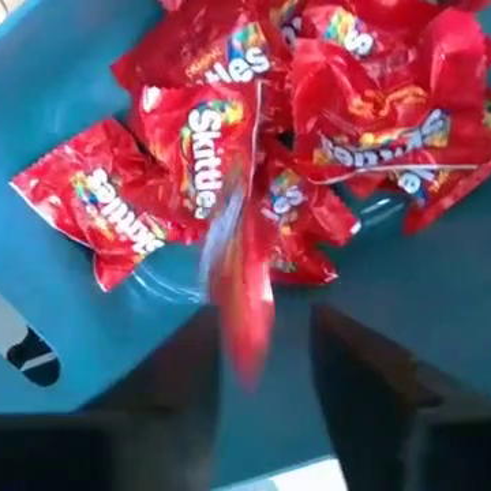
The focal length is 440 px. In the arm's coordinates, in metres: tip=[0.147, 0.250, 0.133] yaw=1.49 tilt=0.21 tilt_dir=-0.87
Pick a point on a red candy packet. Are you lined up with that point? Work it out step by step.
Red candy packet: at (92, 186)
Where the gripper would land: (289, 169)
Error right in the picture ≈ -0.096 m
Error up in the picture ≈ -0.010 m
Picture right, in the arm's axes = (cos(yaw), sin(yaw)) = (cos(1.49), sin(1.49)) = (0.081, 0.997)
Picture up, in the arm's axes = (-sin(yaw), cos(yaw)) = (-0.997, 0.081)
Move = error right × picture right + error up × picture up = -0.096 × (0.081, 0.997) + (-0.010) × (-0.997, 0.081) = (0.002, -0.097) m
New position = tip + move = (0.147, 0.250) + (0.002, -0.097) = (0.149, 0.153) m
Length of the move = √(0.002² + (-0.097)²) = 0.097 m
Lined up (within 0.02 m)? 0.097 ≥ 0.02, so no
